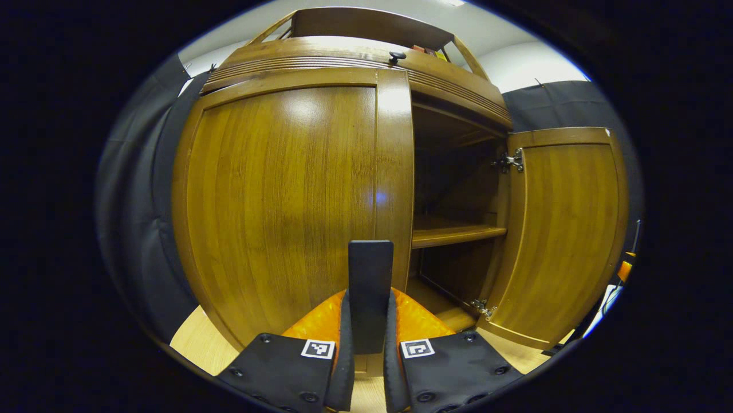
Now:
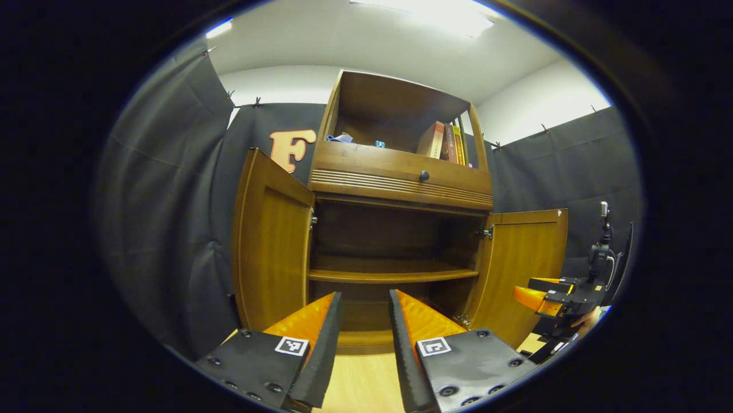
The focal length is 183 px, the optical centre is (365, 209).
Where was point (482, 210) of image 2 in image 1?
[499, 125]
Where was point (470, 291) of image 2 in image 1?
[491, 260]
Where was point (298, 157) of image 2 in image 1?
hidden
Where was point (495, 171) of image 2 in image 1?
hidden
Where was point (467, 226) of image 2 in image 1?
[474, 158]
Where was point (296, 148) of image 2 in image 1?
hidden
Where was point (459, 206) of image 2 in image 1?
[466, 108]
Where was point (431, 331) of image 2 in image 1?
on the gripper
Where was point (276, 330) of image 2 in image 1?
on the gripper
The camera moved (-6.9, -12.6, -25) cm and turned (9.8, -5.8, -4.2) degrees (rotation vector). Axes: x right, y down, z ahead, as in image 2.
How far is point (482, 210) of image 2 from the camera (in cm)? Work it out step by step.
Same point in image 1: (499, 125)
Lens distortion: too large to triangulate
Depth ≈ 51.1 cm
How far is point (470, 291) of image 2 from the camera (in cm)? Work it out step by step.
Same point in image 1: (491, 260)
Lens distortion: too large to triangulate
Depth ≈ 53.2 cm
